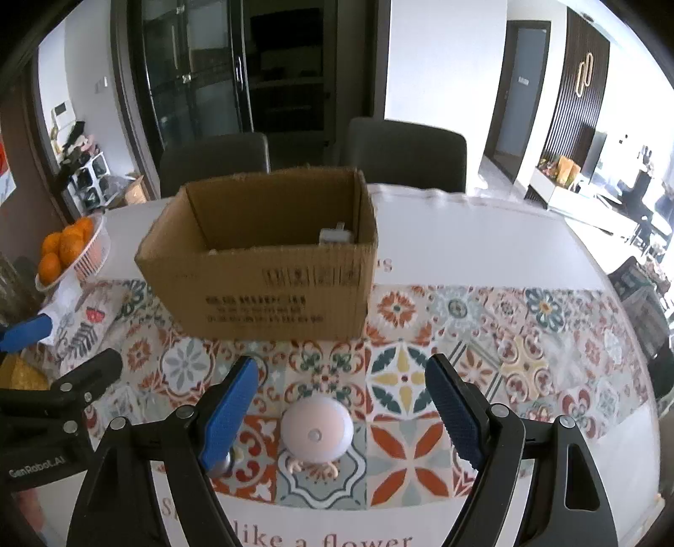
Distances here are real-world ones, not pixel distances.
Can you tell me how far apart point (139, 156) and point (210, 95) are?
0.63 metres

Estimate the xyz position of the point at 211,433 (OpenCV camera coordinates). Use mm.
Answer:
(-40, 45, 65)

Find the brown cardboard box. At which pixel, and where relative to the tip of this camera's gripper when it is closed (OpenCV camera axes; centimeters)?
(270,290), offset (-6.4, -3.5, 9.9)

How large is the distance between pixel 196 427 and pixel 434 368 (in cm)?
9.4

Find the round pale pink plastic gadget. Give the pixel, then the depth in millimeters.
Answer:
(317, 434), 213 millimeters

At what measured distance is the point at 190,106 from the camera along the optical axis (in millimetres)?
1056

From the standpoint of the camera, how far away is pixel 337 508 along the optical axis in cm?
18.9

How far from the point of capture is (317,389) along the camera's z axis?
27.4 centimetres

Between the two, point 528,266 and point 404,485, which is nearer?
point 404,485

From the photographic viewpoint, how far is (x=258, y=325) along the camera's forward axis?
277 millimetres

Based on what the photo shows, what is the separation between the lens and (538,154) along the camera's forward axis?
174.8cm

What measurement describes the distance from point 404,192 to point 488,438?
0.56m

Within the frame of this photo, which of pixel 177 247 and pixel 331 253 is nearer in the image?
pixel 331 253

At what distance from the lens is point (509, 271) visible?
15.47 inches

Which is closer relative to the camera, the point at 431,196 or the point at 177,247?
the point at 177,247

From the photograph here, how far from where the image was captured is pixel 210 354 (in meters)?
0.29

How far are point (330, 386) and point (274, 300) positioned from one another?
0.12m

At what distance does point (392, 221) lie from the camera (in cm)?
47.1

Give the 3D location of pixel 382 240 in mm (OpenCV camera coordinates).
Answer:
(71, -83, 433)
